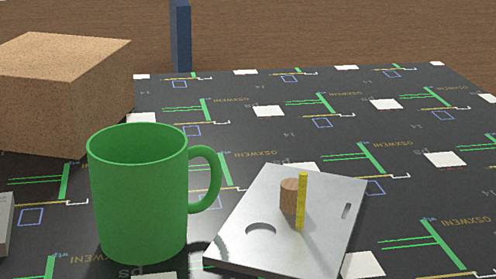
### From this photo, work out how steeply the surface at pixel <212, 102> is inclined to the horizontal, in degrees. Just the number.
0

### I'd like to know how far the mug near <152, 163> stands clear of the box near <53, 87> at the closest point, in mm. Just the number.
131

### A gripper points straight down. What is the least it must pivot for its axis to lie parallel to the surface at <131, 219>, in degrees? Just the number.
2

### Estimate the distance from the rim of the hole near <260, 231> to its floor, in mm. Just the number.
4

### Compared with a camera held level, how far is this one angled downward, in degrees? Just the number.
26

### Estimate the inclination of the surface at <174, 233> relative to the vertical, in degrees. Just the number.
3

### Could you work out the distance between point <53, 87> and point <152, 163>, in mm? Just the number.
226

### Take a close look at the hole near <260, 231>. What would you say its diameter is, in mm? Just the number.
28

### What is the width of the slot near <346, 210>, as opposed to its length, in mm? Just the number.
5

